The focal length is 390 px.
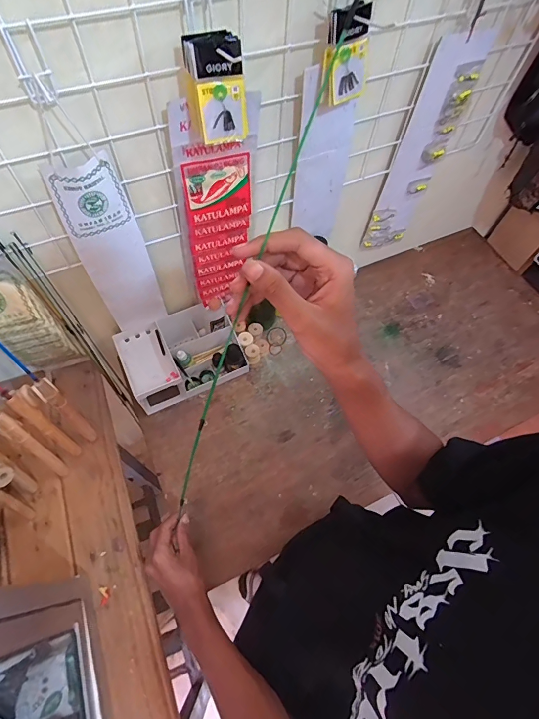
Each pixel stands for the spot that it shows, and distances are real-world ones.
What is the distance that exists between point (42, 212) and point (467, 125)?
72.7 cm

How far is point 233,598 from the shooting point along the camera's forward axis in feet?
4.13

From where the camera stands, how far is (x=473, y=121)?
0.71 meters

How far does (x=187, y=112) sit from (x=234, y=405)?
1.696 ft

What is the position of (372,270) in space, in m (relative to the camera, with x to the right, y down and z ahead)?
(0.259, -0.224, 0.980)

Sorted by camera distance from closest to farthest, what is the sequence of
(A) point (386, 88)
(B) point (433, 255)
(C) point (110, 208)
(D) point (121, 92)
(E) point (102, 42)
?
(E) point (102, 42)
(D) point (121, 92)
(C) point (110, 208)
(A) point (386, 88)
(B) point (433, 255)

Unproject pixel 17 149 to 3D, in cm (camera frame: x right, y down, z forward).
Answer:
(-28.3, -23.6, 43.7)

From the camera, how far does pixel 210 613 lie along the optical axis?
516 millimetres

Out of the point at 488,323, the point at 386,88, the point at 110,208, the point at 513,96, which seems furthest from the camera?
the point at 488,323

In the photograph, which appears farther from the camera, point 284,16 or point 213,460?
point 213,460

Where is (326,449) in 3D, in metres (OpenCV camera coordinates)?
(0.112, 0.178, 0.772)

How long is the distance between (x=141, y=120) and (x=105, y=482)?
0.54 meters

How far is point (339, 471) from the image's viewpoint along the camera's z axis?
2.485 ft

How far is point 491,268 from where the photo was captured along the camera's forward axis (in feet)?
3.29

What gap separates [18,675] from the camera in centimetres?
46.7

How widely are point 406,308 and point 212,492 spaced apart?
0.61 m

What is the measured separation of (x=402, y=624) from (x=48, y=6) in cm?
59.9

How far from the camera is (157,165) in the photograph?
0.53 meters

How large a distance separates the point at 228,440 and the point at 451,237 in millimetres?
795

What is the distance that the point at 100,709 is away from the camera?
0.50 m

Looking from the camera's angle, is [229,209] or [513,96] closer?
[229,209]

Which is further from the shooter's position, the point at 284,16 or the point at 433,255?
the point at 433,255

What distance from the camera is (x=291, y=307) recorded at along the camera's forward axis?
29.3 centimetres
